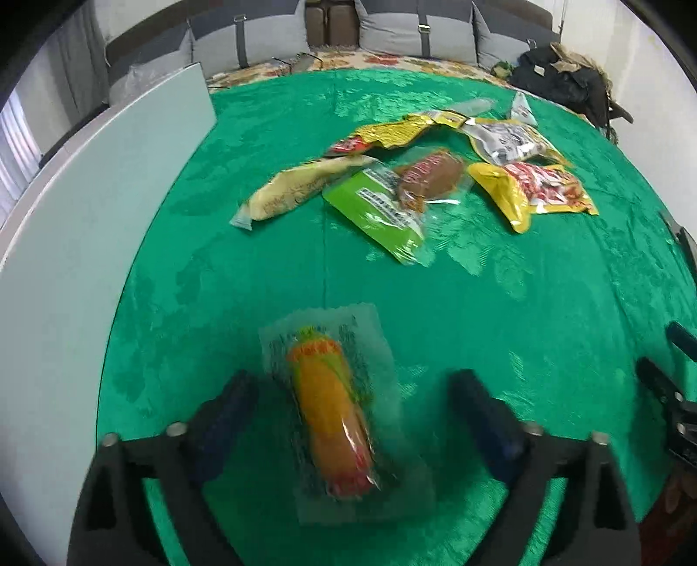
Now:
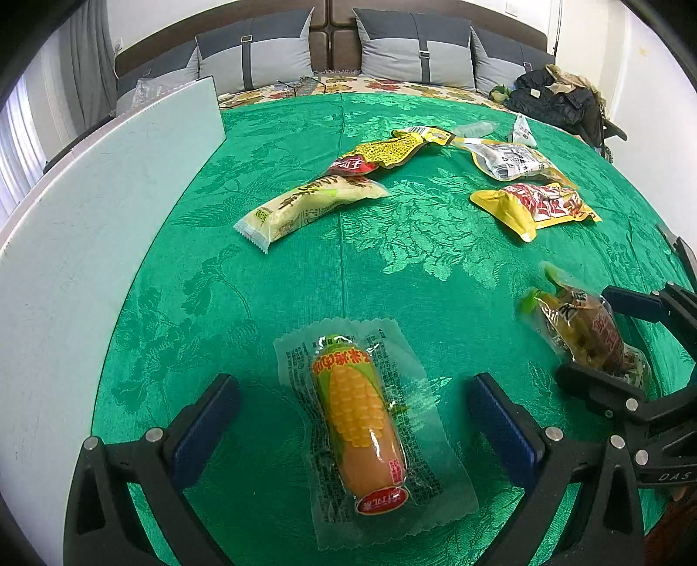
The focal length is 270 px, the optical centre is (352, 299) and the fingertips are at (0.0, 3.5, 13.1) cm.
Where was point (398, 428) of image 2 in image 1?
[365, 418]
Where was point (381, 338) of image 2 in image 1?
[356, 328]
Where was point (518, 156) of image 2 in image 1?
[516, 137]
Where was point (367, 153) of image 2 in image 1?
[367, 134]
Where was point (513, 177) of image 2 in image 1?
[512, 161]
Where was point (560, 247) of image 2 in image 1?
[554, 232]
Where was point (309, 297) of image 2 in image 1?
[292, 286]
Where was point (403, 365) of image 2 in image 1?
[375, 355]
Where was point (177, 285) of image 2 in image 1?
[170, 275]
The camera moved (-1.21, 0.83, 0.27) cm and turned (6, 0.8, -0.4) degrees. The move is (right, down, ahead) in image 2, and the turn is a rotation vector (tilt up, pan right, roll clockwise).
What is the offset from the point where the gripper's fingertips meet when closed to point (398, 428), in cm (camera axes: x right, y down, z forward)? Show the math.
In image 1: (365, 418)
Lens distortion: too large to triangulate
Estimated depth ≈ 10.1 cm
Right of the camera ≈ 1.9 cm
Down from the camera ≈ 5.4 cm
Offset = (right, down, depth) - fingertips = (1.9, 5.4, 10.1) - (0.0, 3.5, 13.1) = (1.9, 1.9, -3.0) cm
Is that point where the fingertips would close? maybe
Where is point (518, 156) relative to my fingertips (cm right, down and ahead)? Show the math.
In image 1: (516, 137)
Lens distortion: too large to triangulate
Estimated depth ≈ 21.1 cm
Right of the camera ≈ 17.3 cm
Down from the camera ≈ -14.8 cm
Offset = (right, down, depth) - fingertips = (17.3, -14.8, 21.1) - (0.0, 3.5, 13.1) = (17.3, -18.3, 8.0) cm
Is that point where the fingertips would close? no
